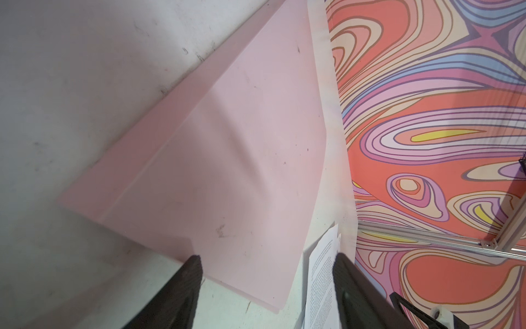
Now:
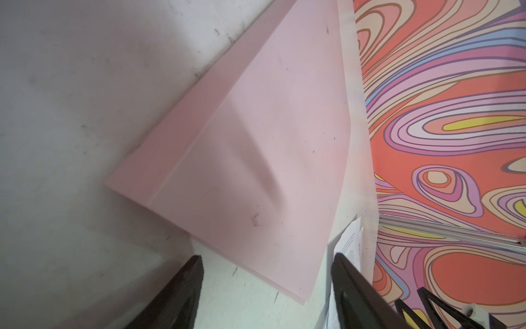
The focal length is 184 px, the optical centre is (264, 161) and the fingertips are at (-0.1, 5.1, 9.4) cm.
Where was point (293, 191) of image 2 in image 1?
[263, 201]
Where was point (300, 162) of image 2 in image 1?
[270, 173]
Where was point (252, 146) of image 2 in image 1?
[217, 159]
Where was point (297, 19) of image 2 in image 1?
[265, 40]
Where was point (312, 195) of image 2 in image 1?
[284, 204]
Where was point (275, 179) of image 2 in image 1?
[244, 190]
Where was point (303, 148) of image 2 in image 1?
[273, 159]
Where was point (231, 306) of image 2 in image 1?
[198, 318]
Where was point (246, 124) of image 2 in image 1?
[211, 138]
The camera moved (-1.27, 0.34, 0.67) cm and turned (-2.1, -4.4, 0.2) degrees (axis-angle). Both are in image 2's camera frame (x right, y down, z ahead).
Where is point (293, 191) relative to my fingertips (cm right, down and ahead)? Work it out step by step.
In image 1: (263, 201)
Lens distortion: small
With the camera's turn undone = (263, 201) rotated by (2.1, 4.4, -0.2) degrees = (277, 194)
Parallax in x = 277 - 293 = -16 px
Pixels from centre = 277 - 264 = 13 px
Depth = (focal length * move right - pixels from centre * move ahead) / parallax = (184 * (-1.27) - 13 * 0.67) / (-16) = (-233.68 - 8.71) / (-16) = -242.39 / (-16) = 15.1 cm
Right of the camera ~ 2.4 cm
Down from the camera ~ 2.3 cm
From the fingertips = (right, down, depth) - fingertips = (2.4, 2.3, 15.1) - (-0.1, 5.1, 9.4) = (2.5, -2.8, 5.7) cm
Between the fingers? no
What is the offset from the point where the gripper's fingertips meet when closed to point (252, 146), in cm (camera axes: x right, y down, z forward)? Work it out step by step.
In image 1: (217, 159)
Lens distortion: small
With the camera's turn undone = (217, 159) rotated by (2.1, 4.4, -0.2) degrees = (232, 152)
Parallax in x = 232 - 252 = -20 px
Pixels from centre = 232 - 264 = -32 px
Depth = (focal length * move right - pixels from centre * move ahead) / parallax = (184 * (-1.27) - (-32) * 0.67) / (-20) = (-233.68 - (-21.44)) / (-20) = -212.24 / (-20) = 10.6 cm
Right of the camera = (x - centre x) * depth / focal length = (252 - 264) * 10.6 / 184 = -0.7 cm
Down from the camera = (y - centre y) * depth / focal length = (146 - 161) * 10.6 / 184 = -0.9 cm
From the fingertips = (right, down, depth) - fingertips = (-0.7, -0.9, 10.6) - (-0.1, 5.1, 9.4) = (-0.6, -6.0, 1.2) cm
Between the fingers? no
